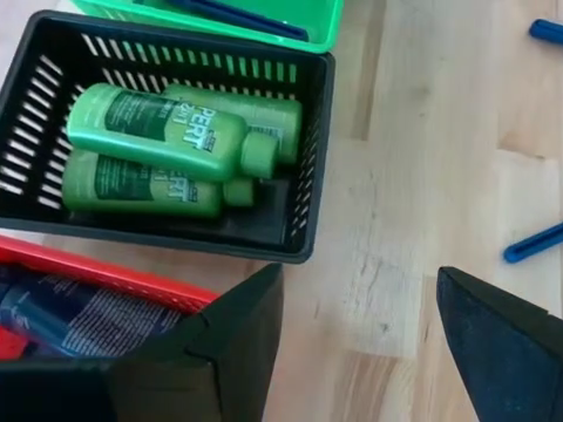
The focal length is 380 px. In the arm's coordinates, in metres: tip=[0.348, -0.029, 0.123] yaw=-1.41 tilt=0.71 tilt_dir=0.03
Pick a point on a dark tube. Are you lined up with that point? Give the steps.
Dark tube: pixel (54, 311)
Spot straight below the gripper: (321, 319)
Offset right in the picture ≈ -0.129 m
Offset up in the picture ≈ -0.002 m
Picture right, in the arm's axes = (cos(yaw), sin(yaw)) = (cos(-1.41), sin(-1.41)) = (0.160, -0.987)
Picture up, in the arm's axes = (-sin(yaw), cos(yaw)) = (0.987, 0.160)
Move = offset right * picture right + offset up * picture up = -0.129 * (0.160, -0.987) + (-0.002) * (0.987, 0.160) = (-0.023, 0.127) m
Target = tip + move = (0.348, -0.029) + (-0.023, 0.127) = (0.325, 0.098) m
Distance to move = sqrt((-0.023)^2 + 0.127^2) = 0.129 m
Lined up (within 0.02 m)? 0.129 >= 0.02, so no
